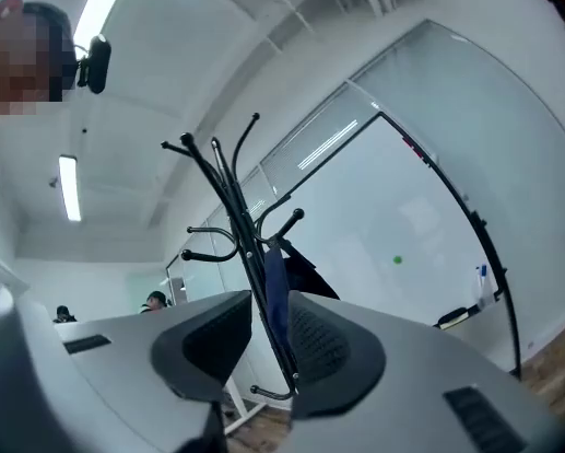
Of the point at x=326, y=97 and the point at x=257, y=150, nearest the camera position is the point at x=326, y=97.
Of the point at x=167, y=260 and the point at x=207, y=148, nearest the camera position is the point at x=207, y=148.
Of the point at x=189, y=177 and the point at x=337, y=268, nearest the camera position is the point at x=337, y=268.
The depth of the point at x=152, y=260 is 2.87 m.
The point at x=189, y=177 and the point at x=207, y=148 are 0.65 m apart.
